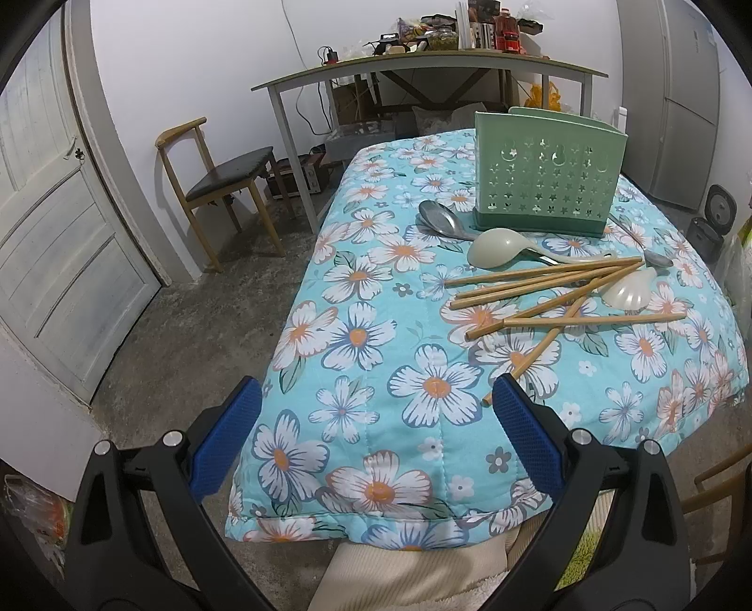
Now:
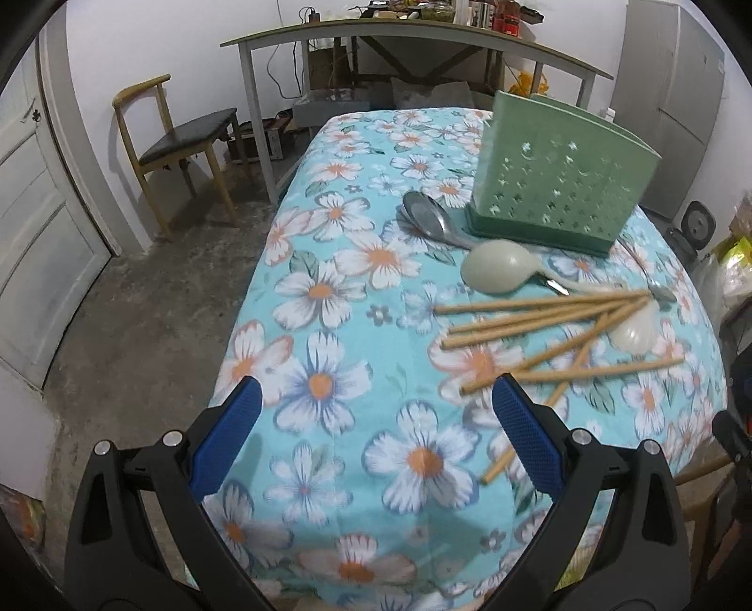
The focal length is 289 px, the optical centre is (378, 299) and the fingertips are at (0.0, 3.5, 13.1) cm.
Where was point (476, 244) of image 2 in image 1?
[479, 235]
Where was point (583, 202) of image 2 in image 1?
[566, 189]
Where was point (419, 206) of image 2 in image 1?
[433, 212]
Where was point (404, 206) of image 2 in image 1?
[421, 213]
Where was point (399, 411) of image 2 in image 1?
[416, 351]
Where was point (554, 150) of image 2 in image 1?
[529, 150]
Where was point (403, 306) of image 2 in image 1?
[421, 283]
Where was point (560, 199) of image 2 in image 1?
[545, 191]
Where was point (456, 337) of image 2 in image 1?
[462, 300]
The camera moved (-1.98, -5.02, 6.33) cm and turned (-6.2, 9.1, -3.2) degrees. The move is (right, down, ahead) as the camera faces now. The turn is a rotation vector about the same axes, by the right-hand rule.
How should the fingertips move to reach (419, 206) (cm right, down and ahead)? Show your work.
Same point in image 1: (433, 212)
Lens distortion: small
Without the rotation = (433, 212) rotated by (6.2, -9.1, 3.2) degrees = (393, 181)
Parallax in x = 393 − 419 = -26 px
Pixels from centre = 393 − 378 = 15 px
Depth = (focal length × move right − pixels from centre × move ahead) / parallax = (289 × (-1.98) − 15 × 6.33) / (-26) = (-572.22 − 94.95) / (-26) = -667.17 / (-26) = 25.7 cm
Right of the camera ≈ 3.8 cm
Down from the camera ≈ -8.6 cm
Offset = (right, down, depth) − fingertips = (3.8, -8.6, 25.7) − (0.0, 3.5, 13.1) = (3.8, -12.1, 12.6) cm
Would the fingertips close on that exact spot? no
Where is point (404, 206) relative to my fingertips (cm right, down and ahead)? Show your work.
Same point in image 1: (421, 213)
Lens distortion: small
Without the rotation = (421, 213) rotated by (6.2, -9.1, 3.2) degrees = (381, 180)
Parallax in y = 180 − 206 = -26 px
Pixels from centre = 180 − 299 = -119 px
Depth = (focal length × move down − pixels from centre × move ahead) / parallax = (289 × (-5.02) − (-119) × 6.33) / (-26) = (-1450.78 − (-753.27)) / (-26) = -697.51 / (-26) = 26.8 cm
Right of the camera ≈ 2.5 cm
Down from the camera ≈ -8.9 cm
Offset = (right, down, depth) − fingertips = (2.5, -8.9, 26.8) − (0.0, 3.5, 13.1) = (2.5, -12.4, 13.7) cm
Would the fingertips close on that exact spot? no
